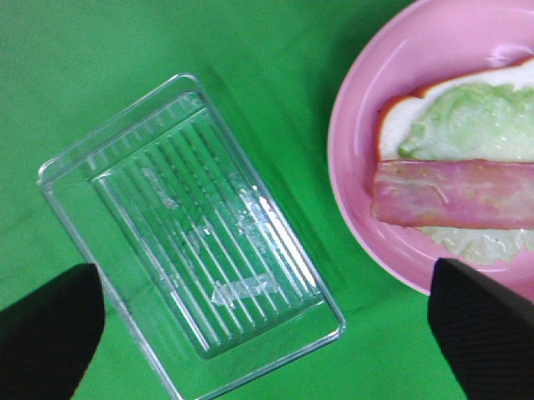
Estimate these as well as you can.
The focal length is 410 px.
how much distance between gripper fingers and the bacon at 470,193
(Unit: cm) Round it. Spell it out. Twenty centimetres
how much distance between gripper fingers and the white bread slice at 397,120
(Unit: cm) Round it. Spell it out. Nineteen centimetres
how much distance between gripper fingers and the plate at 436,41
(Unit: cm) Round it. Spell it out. Twenty-two centimetres
